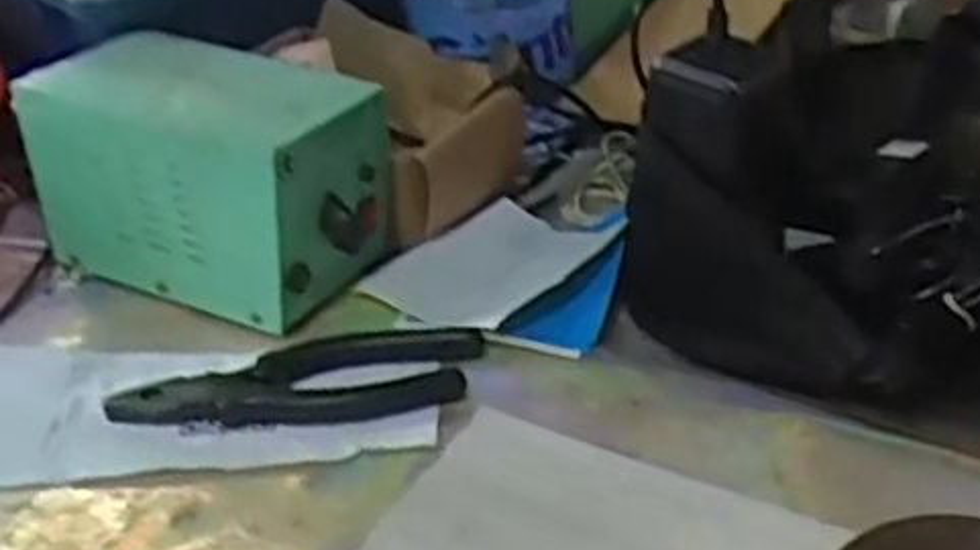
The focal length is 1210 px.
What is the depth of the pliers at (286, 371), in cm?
56.1
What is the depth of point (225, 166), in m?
0.573
